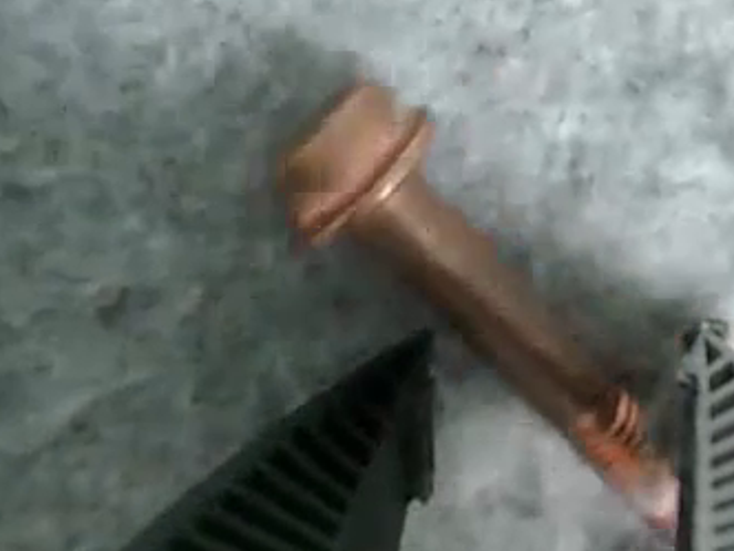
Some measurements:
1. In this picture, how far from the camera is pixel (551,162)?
4.9 in
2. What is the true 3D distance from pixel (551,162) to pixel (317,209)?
1.2 in
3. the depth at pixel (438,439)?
5.0 in
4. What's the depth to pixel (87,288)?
4.6 in
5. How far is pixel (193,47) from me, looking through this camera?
4.6 in
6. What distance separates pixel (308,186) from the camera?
4.5 in
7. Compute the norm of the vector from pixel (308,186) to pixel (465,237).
0.8 in
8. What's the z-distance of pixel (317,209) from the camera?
4.5 in
